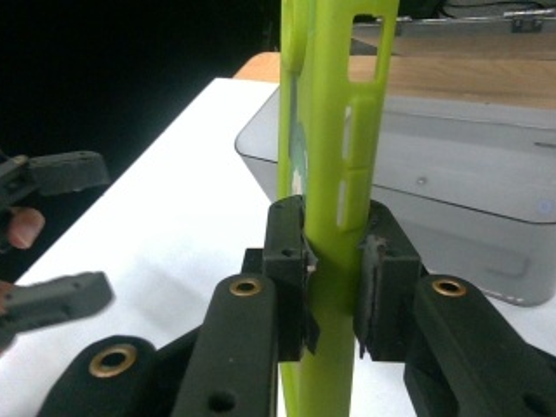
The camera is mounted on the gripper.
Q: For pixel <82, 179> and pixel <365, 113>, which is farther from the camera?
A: pixel <82, 179>
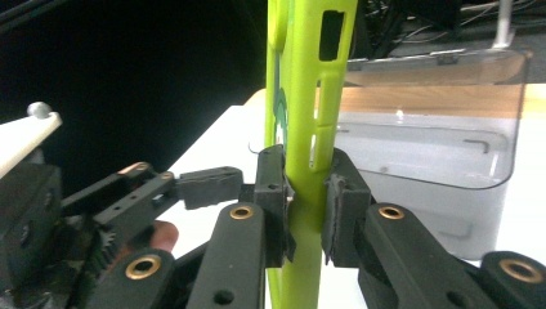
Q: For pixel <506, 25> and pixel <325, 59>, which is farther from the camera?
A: pixel <506, 25>
